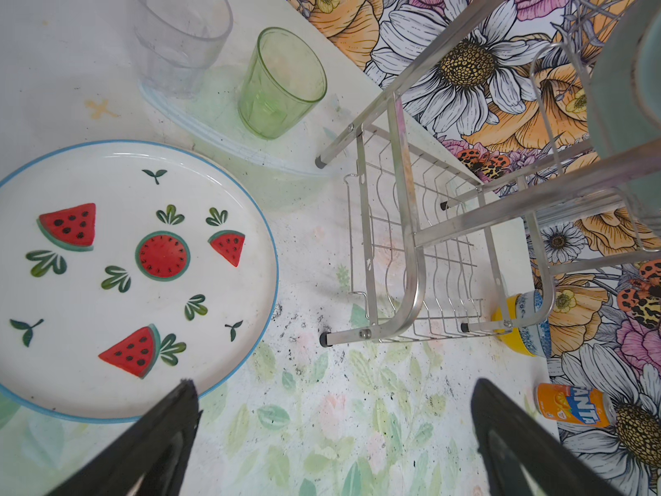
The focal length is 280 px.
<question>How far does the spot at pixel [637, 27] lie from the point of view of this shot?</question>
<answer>I'd estimate 166 mm.</answer>
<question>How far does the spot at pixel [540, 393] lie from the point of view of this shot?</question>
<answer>I'd estimate 596 mm.</answer>
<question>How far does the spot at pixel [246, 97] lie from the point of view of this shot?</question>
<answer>I'd estimate 309 mm.</answer>
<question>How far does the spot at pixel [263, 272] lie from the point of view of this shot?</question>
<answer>I'd estimate 290 mm.</answer>
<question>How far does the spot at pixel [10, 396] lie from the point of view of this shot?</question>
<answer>I'd estimate 166 mm.</answer>
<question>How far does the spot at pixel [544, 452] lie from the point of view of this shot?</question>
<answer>I'd estimate 65 mm.</answer>
